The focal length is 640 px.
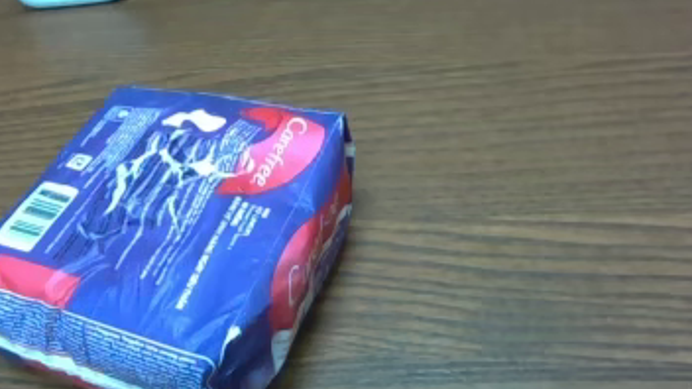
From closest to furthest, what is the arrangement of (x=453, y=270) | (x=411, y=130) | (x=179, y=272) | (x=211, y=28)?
(x=179, y=272)
(x=453, y=270)
(x=411, y=130)
(x=211, y=28)

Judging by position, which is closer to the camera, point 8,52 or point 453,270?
point 453,270

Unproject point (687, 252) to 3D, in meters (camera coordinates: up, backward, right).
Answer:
(-0.024, -0.276, 0.140)

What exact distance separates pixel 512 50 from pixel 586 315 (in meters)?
0.18

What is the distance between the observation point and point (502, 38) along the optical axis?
395 mm

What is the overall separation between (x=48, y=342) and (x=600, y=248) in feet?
0.73

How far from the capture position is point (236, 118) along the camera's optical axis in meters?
0.26

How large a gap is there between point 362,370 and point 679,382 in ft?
0.37

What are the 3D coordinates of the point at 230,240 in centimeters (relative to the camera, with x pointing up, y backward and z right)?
(-1.6, -21.9, -4.0)

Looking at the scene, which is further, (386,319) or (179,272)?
(386,319)

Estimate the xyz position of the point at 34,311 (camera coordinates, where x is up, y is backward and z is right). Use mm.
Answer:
(-41, -211, -108)

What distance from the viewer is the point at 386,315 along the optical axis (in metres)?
0.26

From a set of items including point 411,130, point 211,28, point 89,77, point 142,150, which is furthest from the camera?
point 211,28

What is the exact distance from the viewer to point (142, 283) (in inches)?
8.20

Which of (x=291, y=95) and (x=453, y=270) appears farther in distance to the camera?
(x=291, y=95)

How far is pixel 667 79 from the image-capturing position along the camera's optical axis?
14.00 inches

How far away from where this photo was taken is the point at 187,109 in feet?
0.90

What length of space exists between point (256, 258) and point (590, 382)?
0.423ft

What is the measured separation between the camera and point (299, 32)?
416 mm

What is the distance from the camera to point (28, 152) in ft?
1.15

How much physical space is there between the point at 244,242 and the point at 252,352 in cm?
3.8

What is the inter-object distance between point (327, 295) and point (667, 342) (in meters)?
0.13

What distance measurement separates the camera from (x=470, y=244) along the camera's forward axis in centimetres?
28.5
